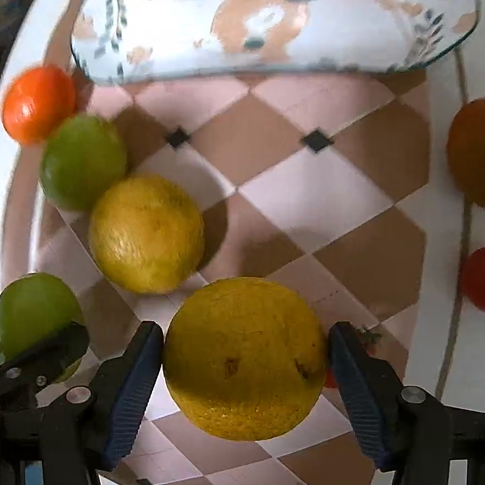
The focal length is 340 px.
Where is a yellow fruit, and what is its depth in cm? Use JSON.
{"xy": [147, 228], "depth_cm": 14.7}
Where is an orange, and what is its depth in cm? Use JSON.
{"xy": [40, 99], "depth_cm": 19.0}
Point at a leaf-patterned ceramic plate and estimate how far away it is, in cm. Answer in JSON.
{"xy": [281, 17], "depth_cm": 17.5}
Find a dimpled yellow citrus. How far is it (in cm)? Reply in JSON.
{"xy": [245, 344], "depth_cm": 9.8}
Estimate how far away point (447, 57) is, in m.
0.152
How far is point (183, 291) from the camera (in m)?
0.192
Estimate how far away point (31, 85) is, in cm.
18.7
